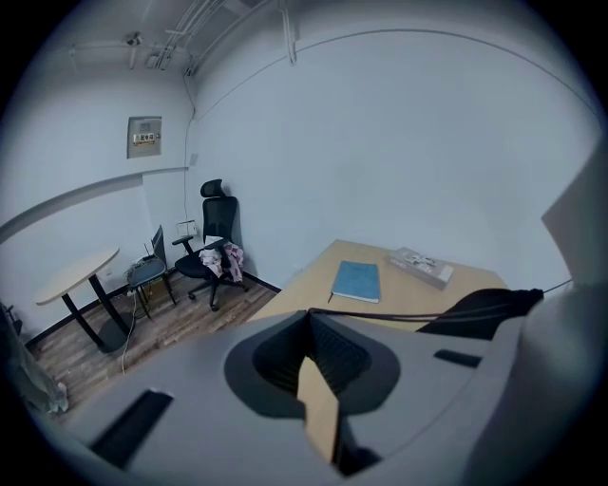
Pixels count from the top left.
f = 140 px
> In this picture, how far from the camera is point (x=408, y=291)? Roughly is fine.
409 mm
> In this picture, how far from the camera is point (x=187, y=328)? Roughly is fine.
916 mm
> In this picture, how far from the camera is point (x=218, y=219)? Roughly is fine.
1371 mm
> In this picture, how far from the camera is point (x=201, y=302)? Roughly is fine.
1213 mm
